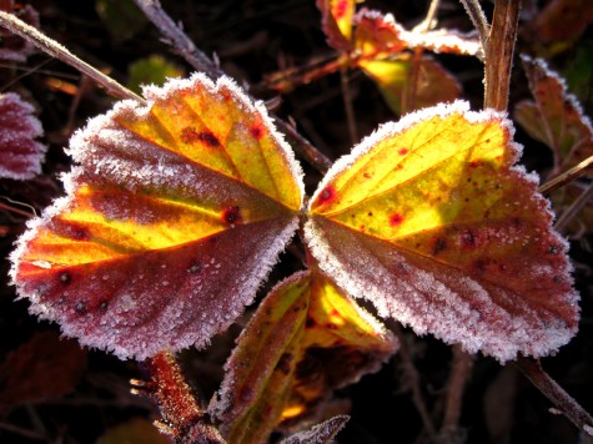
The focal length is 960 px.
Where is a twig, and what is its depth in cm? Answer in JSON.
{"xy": [348, 106], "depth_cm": 16.6}
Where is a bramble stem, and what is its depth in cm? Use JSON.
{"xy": [456, 392], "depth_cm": 14.8}
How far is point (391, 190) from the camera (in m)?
0.117
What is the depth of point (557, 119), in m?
0.141
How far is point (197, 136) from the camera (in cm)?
11.5
